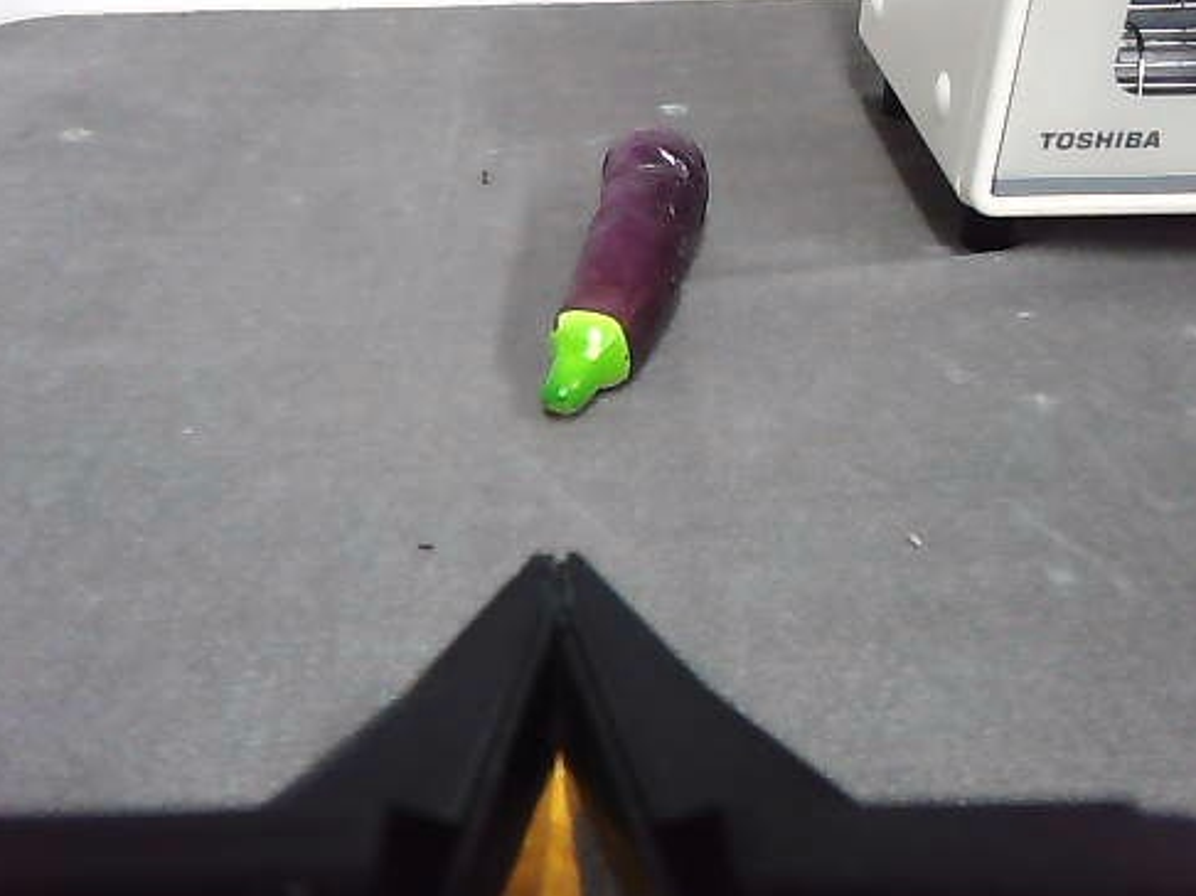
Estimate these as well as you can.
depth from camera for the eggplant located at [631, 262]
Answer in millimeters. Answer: 381 millimeters
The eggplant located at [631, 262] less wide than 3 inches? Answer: yes
